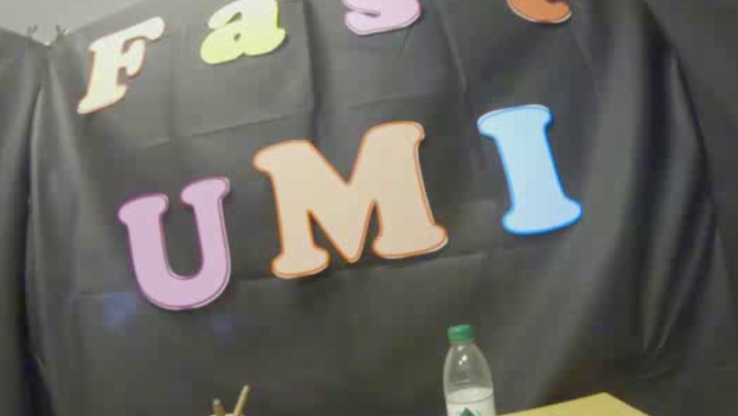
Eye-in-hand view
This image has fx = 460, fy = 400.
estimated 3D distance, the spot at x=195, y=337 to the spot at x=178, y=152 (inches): 21
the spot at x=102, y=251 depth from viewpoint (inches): 42
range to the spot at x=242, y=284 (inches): 39
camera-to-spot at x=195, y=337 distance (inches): 38
